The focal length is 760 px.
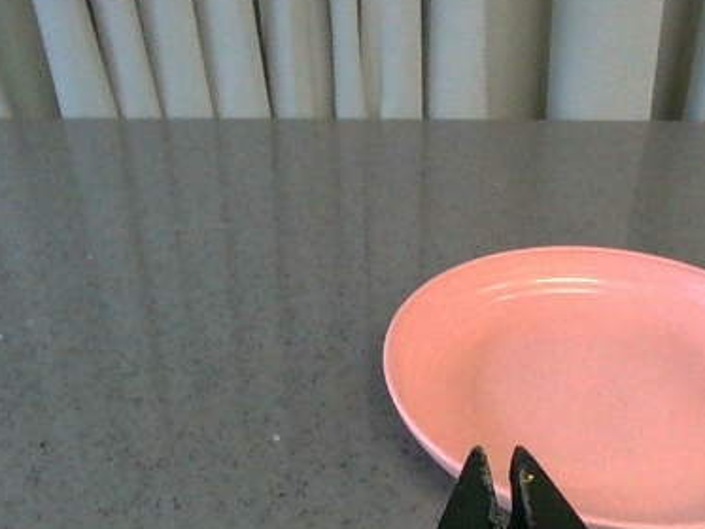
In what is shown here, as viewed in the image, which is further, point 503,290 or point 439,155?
point 439,155

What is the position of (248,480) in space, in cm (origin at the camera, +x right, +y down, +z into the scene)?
(-4.0, 8.5, 29.6)

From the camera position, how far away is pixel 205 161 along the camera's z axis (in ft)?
2.03

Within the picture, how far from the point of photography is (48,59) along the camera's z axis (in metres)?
0.71

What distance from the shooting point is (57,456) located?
1.036 ft

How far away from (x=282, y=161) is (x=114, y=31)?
0.20 meters

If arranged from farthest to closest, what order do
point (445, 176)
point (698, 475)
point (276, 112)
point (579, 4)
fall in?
point (276, 112), point (579, 4), point (445, 176), point (698, 475)

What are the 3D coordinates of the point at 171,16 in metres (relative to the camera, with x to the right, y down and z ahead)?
(-0.153, -0.211, 0.667)

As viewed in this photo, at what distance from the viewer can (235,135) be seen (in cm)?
67.1

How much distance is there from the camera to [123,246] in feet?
1.61

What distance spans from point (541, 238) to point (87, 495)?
1.010ft

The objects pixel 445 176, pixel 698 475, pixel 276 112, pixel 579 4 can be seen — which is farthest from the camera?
pixel 276 112

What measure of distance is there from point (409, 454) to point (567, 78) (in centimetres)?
47.9

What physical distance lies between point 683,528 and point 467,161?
1.360 feet

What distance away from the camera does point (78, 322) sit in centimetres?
40.9

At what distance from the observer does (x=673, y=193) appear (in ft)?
1.77

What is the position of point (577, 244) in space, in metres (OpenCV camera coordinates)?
(0.143, -0.013, 0.471)

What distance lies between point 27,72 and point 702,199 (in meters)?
0.60

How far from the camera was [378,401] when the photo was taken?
0.34 metres

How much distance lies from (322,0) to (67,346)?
398mm

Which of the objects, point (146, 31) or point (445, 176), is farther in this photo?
point (146, 31)

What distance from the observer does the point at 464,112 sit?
0.69 m
